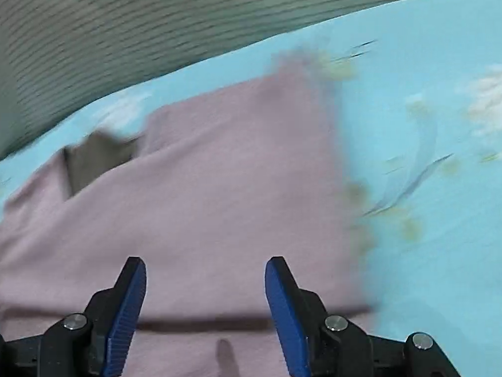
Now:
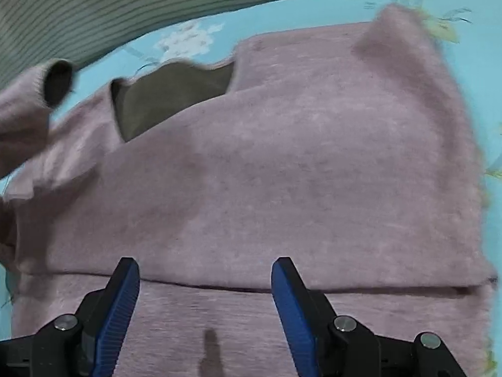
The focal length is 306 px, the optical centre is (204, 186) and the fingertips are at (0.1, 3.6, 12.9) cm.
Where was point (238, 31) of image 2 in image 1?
[161, 97]
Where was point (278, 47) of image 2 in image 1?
[186, 112]
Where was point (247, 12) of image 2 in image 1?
[171, 76]
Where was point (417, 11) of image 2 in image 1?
[316, 55]
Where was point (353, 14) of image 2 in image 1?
[258, 68]
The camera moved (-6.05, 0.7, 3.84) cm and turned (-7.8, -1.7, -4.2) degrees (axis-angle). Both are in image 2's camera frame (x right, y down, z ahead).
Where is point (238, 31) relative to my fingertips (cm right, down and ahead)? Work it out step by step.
In image 1: (161, 97)
Lens distortion: too large to triangulate
Estimated depth ≈ 25.7 cm
Right of the camera ≈ 3.2 cm
Down from the camera ≈ -14.4 cm
From the fingertips = (right, down, depth) - fingertips = (3.2, -14.4, 25.7) - (0.1, 3.6, 12.9) = (3.1, -18.0, 12.8) cm
Would closing now pinch that exact spot? no
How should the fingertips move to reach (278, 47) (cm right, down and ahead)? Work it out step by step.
In image 1: (186, 112)
Lens distortion: too large to triangulate
Estimated depth ≈ 22.9 cm
Right of the camera ≈ 6.2 cm
Down from the camera ≈ -11.5 cm
From the fingertips = (right, down, depth) - fingertips = (6.2, -11.5, 22.9) - (0.1, 3.6, 12.9) = (6.1, -15.1, 10.0) cm
Would closing now pinch that exact spot? no
